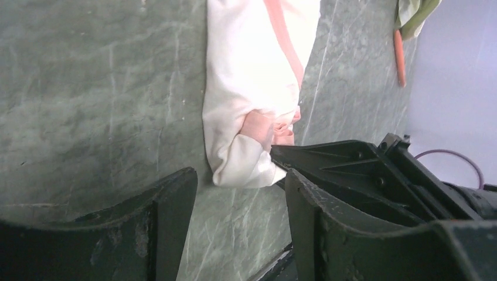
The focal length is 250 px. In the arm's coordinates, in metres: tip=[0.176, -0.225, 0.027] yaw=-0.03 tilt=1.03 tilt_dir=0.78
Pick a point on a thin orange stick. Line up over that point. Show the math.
Thin orange stick: pixel (400, 58)
Spot straight below the gripper: (229, 169)
Error right in the picture ≈ 0.415 m
Error up in the picture ≈ 0.098 m
Picture right, in the arm's axes = (cos(yaw), sin(yaw)) = (cos(-0.03), sin(-0.03)) = (1.000, -0.030)
Picture up, in the arm's axes = (-sin(yaw), cos(yaw)) = (0.030, 1.000)
Move = error right · picture right + error up · picture up = 0.415 · (1.000, -0.030) + 0.098 · (0.030, 1.000) = (0.418, 0.086) m
Target = tip + move = (0.176, -0.225) + (0.418, 0.086) = (0.594, -0.139) m
Distance to move = √(0.418² + 0.086²) = 0.427 m
Lined up before moving (within 0.02 m)? 0.427 ≥ 0.02, so no
